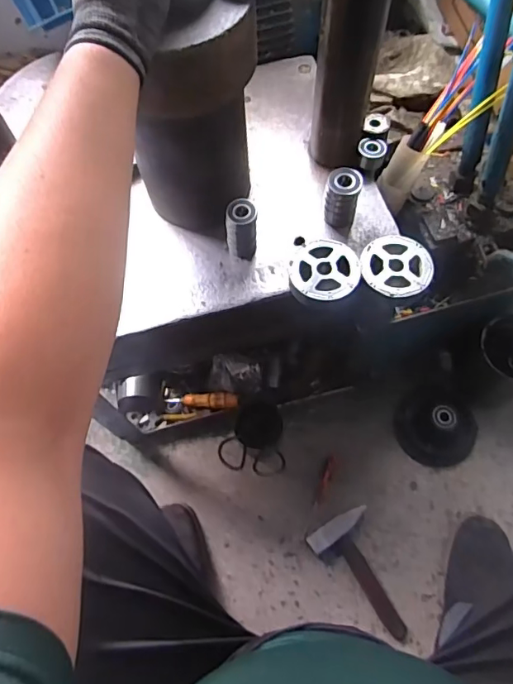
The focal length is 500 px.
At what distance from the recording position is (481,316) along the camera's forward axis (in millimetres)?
845

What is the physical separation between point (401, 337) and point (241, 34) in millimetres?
619

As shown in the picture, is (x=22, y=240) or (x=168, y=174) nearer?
(x=22, y=240)

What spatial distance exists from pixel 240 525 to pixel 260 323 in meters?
0.363

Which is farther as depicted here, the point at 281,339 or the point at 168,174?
the point at 281,339

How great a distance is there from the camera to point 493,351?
87.5 cm

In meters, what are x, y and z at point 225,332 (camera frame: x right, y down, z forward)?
(-0.061, -0.026, 0.952)

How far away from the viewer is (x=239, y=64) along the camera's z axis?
42.0 centimetres

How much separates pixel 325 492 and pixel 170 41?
768mm

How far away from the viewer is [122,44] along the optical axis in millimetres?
311

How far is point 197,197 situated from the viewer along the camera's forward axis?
1.817 feet

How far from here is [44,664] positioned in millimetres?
205

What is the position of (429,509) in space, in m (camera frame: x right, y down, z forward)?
(0.306, 0.288, 0.923)

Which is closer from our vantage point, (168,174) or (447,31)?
(168,174)

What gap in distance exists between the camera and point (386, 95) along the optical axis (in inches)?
29.65

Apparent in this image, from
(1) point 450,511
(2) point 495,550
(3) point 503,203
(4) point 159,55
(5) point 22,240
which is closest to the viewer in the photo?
(5) point 22,240

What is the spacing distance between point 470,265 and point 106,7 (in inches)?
24.67

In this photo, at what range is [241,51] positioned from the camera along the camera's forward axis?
409 millimetres

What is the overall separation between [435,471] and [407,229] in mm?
469

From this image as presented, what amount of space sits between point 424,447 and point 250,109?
2.154 ft

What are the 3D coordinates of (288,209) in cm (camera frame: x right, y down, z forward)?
(4.0, -17.3, 61.9)

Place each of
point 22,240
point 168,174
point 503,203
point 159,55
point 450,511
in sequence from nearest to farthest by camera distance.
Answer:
1. point 22,240
2. point 159,55
3. point 168,174
4. point 503,203
5. point 450,511

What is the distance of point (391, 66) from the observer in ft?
2.889
